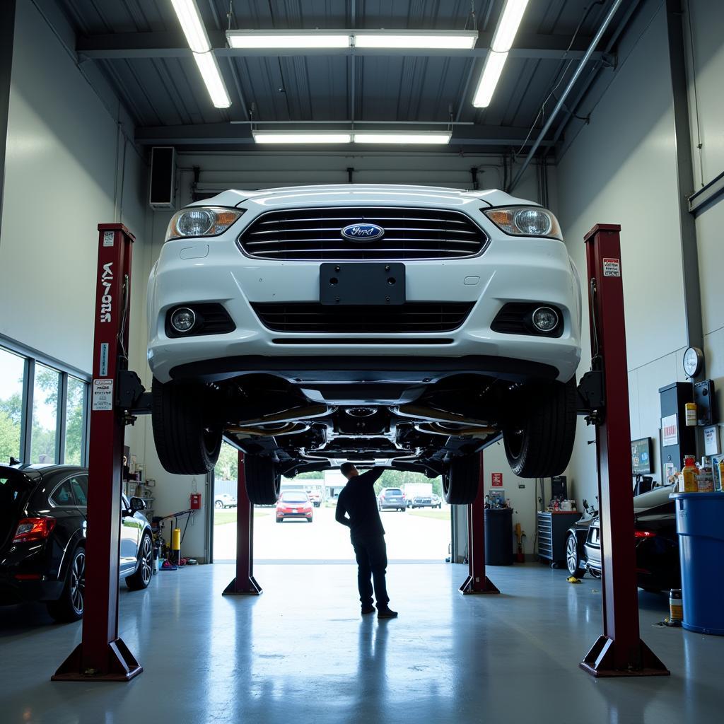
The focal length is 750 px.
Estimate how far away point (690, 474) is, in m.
5.641
